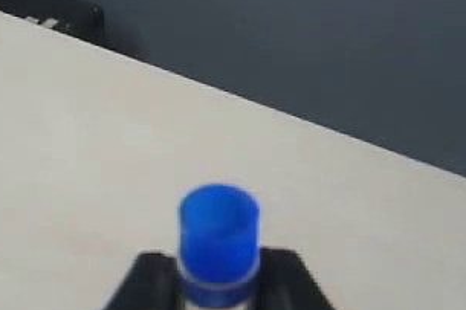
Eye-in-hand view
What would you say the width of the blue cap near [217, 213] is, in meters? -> 0.011 m
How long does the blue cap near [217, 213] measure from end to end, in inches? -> 0.6 in
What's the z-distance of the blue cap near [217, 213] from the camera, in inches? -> 4.2 in
